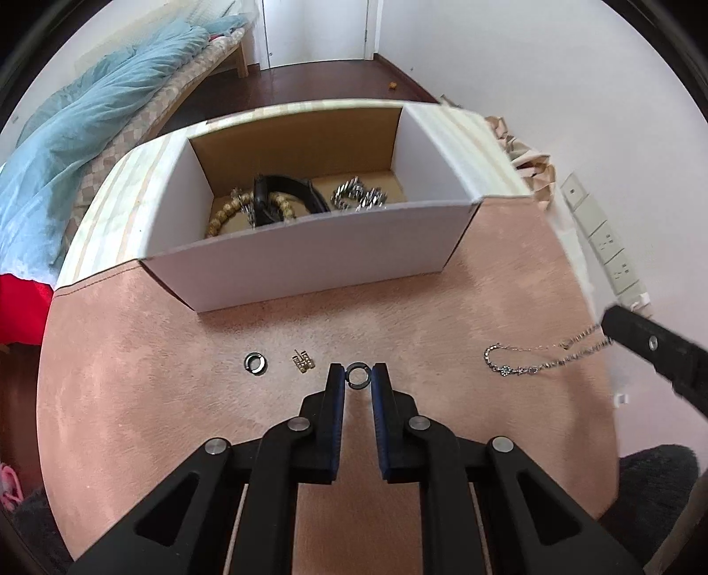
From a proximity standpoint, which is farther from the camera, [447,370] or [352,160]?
[352,160]

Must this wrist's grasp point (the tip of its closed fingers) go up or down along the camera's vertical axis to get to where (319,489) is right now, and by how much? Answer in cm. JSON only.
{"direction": "down", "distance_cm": 7.2}

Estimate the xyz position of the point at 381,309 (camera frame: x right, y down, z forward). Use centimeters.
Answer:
(1.6, 0.6, 17.5)

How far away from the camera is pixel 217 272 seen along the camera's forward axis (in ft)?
0.426

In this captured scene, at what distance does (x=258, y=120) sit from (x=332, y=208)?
0.094 m

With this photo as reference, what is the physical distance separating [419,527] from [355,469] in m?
0.057

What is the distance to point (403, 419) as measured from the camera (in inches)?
3.32

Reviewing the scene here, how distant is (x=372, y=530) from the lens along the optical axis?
0.376 feet

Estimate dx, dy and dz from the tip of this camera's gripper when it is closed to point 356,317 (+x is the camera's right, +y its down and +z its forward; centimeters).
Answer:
(0.1, -2.4, 4.1)

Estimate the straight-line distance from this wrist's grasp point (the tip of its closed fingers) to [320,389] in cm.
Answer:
3.4

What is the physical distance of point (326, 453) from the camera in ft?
0.231

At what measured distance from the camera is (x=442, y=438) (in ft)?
0.235

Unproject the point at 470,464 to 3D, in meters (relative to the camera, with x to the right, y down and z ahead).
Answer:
(0.033, 0.048, 0.064)

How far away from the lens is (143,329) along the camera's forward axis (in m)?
0.159

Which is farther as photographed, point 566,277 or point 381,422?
point 566,277

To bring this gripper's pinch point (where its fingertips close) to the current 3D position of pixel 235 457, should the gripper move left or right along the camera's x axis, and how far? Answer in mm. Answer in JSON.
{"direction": "left", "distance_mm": 36}

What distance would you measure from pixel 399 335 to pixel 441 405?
2.01 inches

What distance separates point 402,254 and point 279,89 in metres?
1.782

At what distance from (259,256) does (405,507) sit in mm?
161

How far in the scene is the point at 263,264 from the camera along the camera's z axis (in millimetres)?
134

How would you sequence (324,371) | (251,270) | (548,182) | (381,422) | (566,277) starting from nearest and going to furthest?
(381,422)
(251,270)
(324,371)
(566,277)
(548,182)

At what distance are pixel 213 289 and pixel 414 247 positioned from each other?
0.121 meters

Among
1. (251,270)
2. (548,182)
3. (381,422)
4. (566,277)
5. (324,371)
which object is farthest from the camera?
(548,182)

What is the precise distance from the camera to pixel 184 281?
0.424ft

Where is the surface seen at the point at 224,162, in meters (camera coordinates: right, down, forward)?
(-0.108, -0.113, 0.183)

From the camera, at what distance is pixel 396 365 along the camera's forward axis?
0.160m
